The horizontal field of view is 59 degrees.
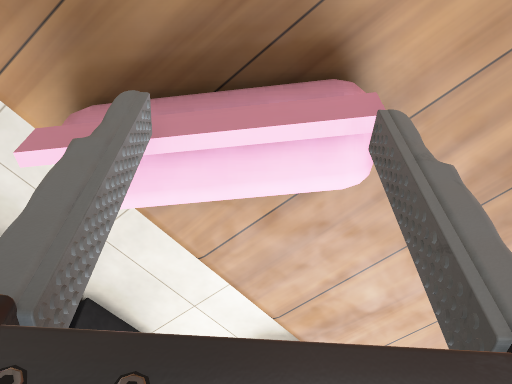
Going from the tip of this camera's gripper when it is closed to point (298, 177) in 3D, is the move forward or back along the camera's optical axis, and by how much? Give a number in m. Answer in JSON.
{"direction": "forward", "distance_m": 0.078}

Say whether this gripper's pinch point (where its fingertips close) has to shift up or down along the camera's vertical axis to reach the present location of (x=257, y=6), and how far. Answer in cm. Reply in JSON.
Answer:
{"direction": "up", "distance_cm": 7.3}

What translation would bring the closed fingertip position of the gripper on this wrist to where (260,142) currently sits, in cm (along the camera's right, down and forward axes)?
(-0.1, 0.4, 3.8)

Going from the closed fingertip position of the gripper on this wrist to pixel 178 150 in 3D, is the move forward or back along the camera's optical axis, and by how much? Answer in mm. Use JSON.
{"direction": "forward", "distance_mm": 40}

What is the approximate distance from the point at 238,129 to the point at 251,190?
5.8cm

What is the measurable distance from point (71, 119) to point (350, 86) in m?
0.152

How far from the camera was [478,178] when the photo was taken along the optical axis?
11.89 inches

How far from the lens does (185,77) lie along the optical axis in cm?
26.5

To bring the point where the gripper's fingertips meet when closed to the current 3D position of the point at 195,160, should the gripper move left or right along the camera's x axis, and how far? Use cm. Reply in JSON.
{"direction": "left", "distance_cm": 3.4}

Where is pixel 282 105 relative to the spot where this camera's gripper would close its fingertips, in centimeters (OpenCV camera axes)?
(1.0, -1.5, 5.0)

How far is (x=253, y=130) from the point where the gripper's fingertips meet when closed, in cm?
3.4

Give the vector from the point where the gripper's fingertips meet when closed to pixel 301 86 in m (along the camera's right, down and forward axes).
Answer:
(0.022, -0.031, 0.077)

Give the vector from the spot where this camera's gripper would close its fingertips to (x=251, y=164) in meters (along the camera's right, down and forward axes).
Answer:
(-0.005, 0.011, 0.073)

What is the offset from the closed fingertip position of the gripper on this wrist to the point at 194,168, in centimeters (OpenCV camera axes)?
(-3.5, 1.3, 7.5)

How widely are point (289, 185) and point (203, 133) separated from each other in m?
0.067

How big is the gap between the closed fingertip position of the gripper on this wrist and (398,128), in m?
0.048

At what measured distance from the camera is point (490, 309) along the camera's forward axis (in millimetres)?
86

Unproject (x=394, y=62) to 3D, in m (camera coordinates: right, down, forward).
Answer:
(0.079, -0.074, 0.258)

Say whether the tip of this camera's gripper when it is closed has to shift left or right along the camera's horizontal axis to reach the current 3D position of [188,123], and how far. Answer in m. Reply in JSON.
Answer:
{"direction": "left", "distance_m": 0.034}

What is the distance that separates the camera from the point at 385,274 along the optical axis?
1.157ft
